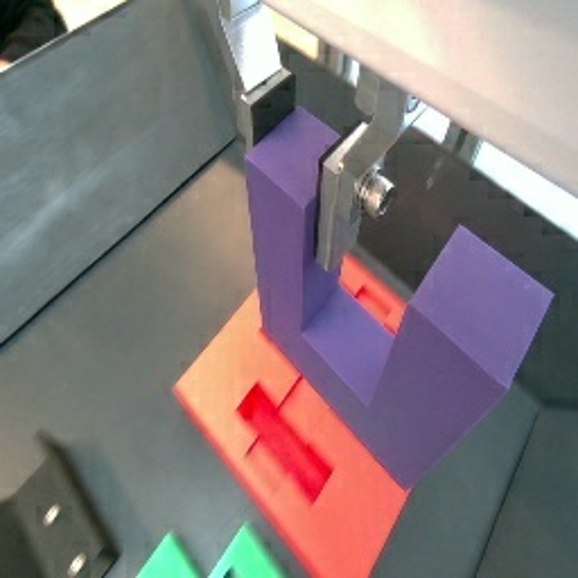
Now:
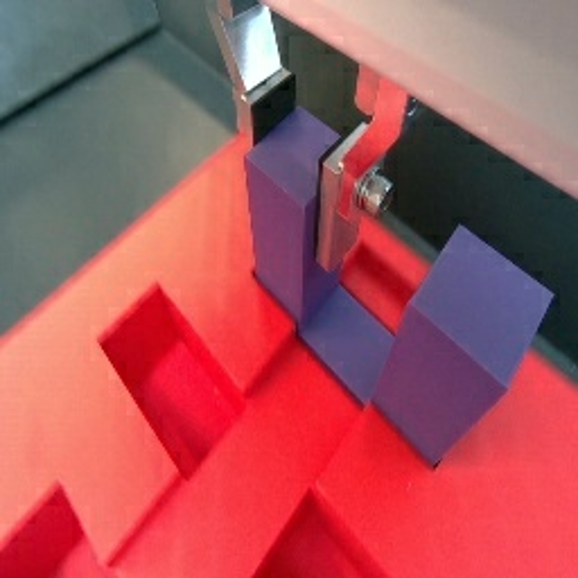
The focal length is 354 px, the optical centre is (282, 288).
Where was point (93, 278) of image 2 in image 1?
[250, 304]
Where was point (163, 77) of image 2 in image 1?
[242, 176]
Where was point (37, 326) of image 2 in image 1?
[232, 325]
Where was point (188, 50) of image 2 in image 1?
hidden
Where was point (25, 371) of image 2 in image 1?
[233, 342]
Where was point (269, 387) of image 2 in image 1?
hidden
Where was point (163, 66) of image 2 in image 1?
[241, 168]
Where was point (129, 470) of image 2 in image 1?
[281, 376]
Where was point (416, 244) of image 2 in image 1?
[389, 278]
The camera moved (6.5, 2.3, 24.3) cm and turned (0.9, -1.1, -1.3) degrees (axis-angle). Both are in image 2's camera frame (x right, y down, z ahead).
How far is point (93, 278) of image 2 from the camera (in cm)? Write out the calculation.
Match in image 1: (250, 304)
Lens distortion: small
With the camera's turn undone = (250, 304) rotated by (-0.9, 1.1, 1.3) degrees = (256, 309)
Disparity in x = 256 - 93 = 163 px
Pixels from centre = 256 - 282 = -26 px
Depth = (focal length * move right - pixels from centre * move ahead) / disparity = (354 * 6.5 - (-26) * 24.3) / 163 = (2301 - (-631.8)) / 163 = 2932.8 / 163 = 18.0 cm
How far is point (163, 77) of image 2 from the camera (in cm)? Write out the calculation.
Match in image 1: (242, 176)
Lens distortion: small, but non-square pixels can throw off triangulation
Depth by eye ~ 34.1 cm
